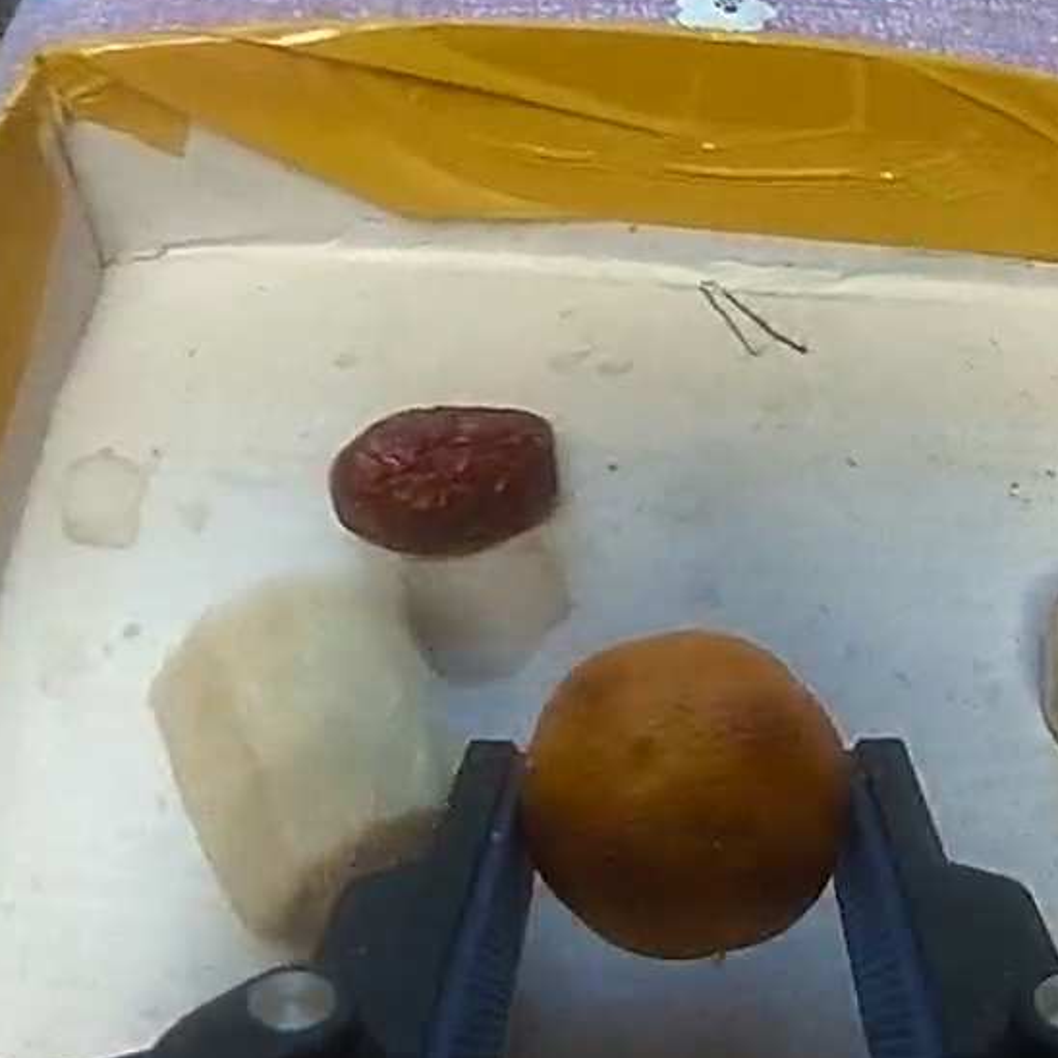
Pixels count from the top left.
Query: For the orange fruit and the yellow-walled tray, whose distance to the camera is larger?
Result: the yellow-walled tray
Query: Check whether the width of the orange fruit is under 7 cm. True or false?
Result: true
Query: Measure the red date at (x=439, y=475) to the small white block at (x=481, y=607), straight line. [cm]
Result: 1.9 cm
